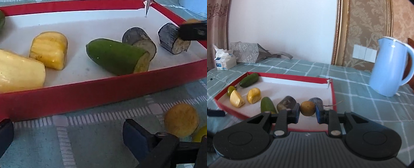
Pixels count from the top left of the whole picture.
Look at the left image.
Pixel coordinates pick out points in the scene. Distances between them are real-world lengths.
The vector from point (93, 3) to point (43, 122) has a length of twenty-three centimetres.
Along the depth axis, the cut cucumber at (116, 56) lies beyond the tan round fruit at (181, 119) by five centimetres.
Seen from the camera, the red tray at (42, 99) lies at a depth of fifteen centimetres.
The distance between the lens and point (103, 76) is twenty-three centimetres.
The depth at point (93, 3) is thirty-three centimetres.
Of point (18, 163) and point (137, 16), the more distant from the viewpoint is point (137, 16).
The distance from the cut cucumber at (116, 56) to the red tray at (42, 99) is nine centimetres.
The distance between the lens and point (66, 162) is fourteen centimetres.
